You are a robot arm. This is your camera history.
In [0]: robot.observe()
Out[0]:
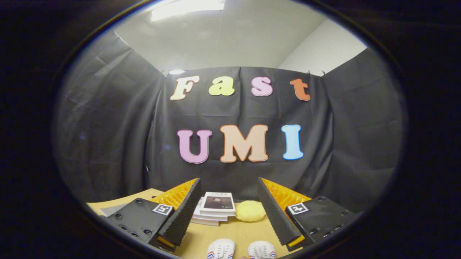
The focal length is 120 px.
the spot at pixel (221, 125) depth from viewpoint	947 mm.
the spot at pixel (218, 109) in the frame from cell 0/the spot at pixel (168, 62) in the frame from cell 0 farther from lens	The spot at pixel (168, 62) in the frame from cell 0.
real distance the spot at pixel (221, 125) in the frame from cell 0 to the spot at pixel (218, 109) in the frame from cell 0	177 mm.
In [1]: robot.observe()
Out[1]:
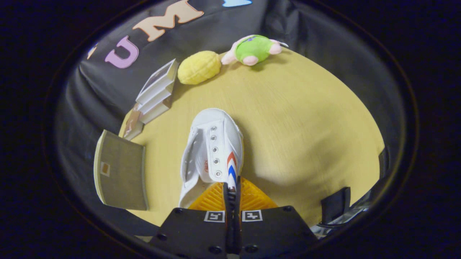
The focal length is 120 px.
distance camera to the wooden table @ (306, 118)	203 mm.
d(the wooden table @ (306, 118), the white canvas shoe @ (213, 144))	187 mm.
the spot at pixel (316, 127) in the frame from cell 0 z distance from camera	856 mm.
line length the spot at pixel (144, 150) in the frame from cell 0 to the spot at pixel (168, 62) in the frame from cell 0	2103 mm.
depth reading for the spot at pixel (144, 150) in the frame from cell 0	846 mm.
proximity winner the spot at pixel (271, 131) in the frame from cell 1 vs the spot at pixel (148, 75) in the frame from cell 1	The spot at pixel (271, 131) in the frame from cell 1.
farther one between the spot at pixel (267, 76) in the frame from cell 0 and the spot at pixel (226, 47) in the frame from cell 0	The spot at pixel (226, 47) in the frame from cell 0.
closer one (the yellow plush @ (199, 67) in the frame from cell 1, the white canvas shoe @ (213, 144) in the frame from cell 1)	The white canvas shoe.
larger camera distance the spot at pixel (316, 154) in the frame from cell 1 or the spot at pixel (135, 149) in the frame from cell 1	The spot at pixel (135, 149) in the frame from cell 1.
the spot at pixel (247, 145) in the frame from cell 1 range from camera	222 mm.
